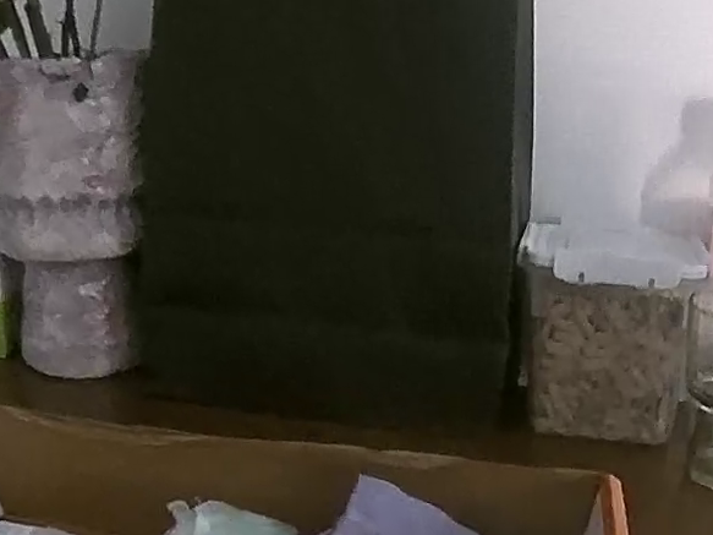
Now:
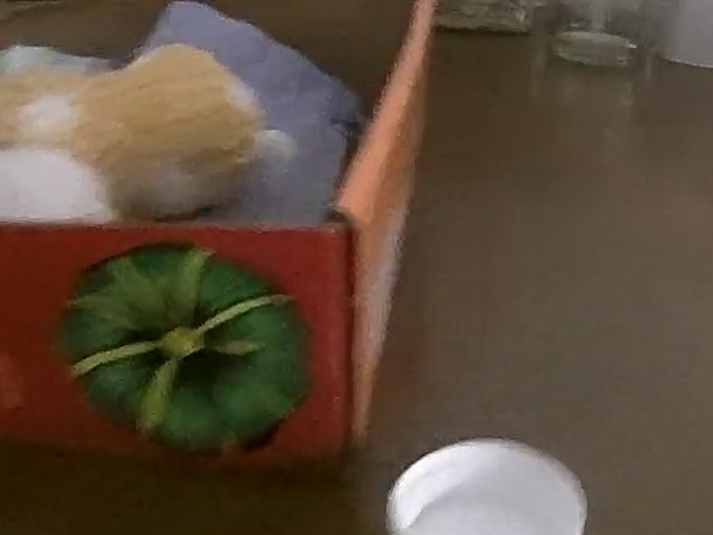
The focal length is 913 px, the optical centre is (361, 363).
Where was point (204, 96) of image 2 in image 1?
out of view
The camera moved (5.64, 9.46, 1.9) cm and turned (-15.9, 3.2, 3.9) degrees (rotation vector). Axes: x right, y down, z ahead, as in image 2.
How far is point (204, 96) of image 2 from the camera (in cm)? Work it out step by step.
Same point in image 1: out of view, so can't triangulate
Depth by eye ≈ 28.5 cm
